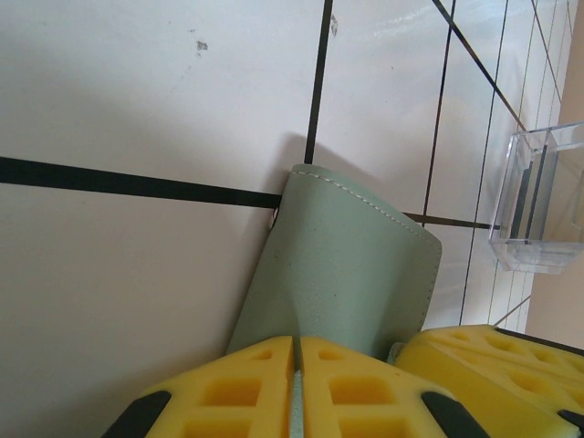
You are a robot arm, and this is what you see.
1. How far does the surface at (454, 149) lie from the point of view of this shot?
about 20.9 centimeters
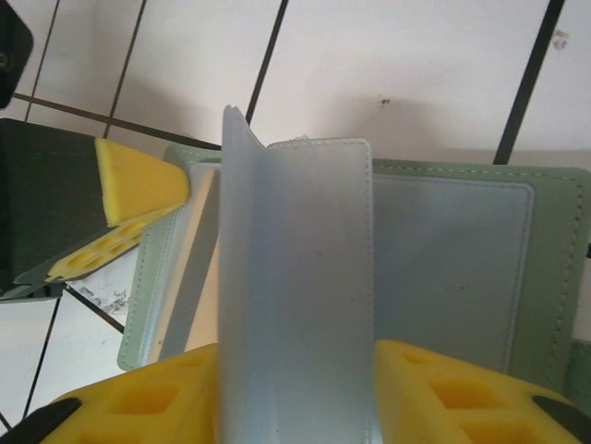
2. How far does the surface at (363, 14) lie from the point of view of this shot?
about 13.6 centimeters
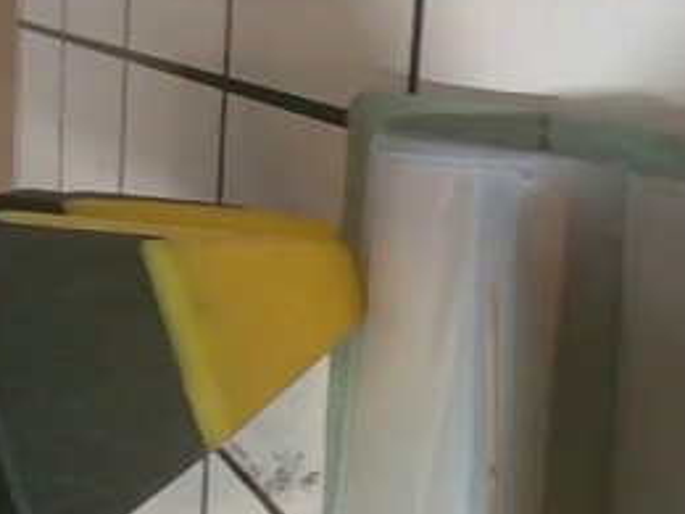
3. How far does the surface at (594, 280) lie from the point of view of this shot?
about 14.5 centimeters
